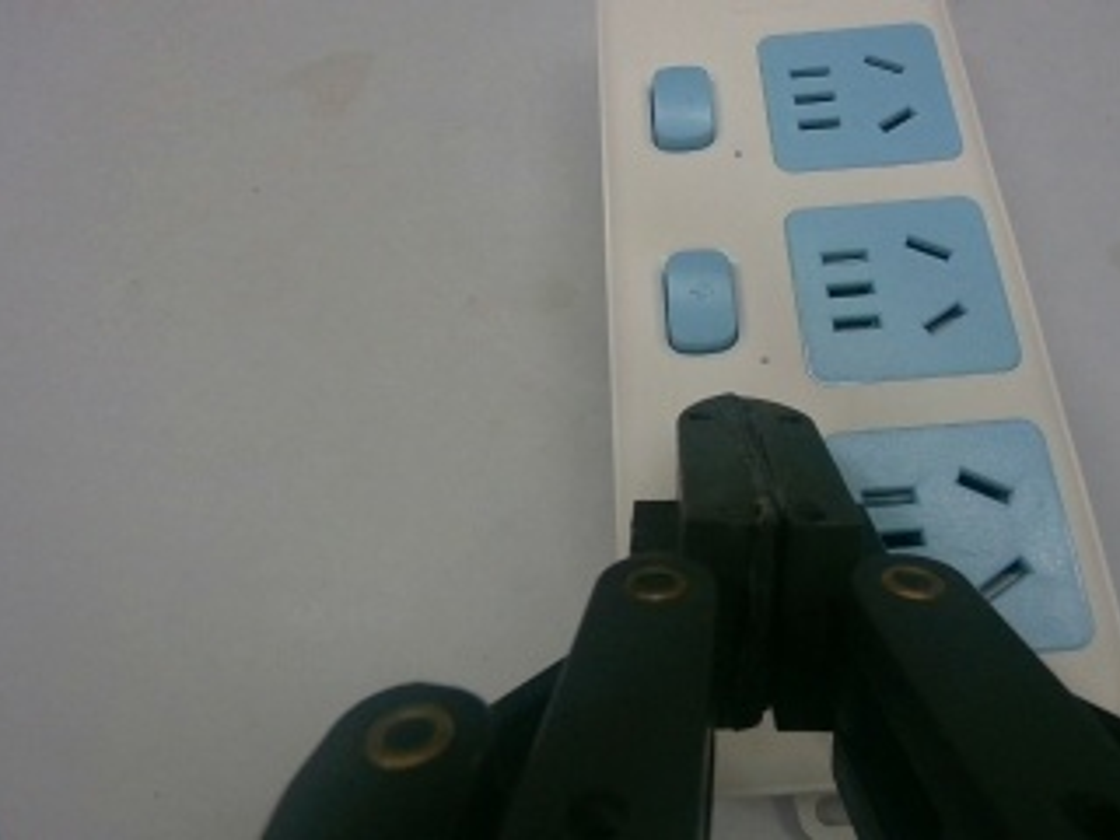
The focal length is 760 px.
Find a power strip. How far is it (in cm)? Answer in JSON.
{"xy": [817, 288], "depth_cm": 12.6}
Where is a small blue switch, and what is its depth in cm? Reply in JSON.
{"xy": [701, 271], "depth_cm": 12.7}
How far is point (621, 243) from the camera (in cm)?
13.3
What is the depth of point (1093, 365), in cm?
15.1
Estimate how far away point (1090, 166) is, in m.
0.169
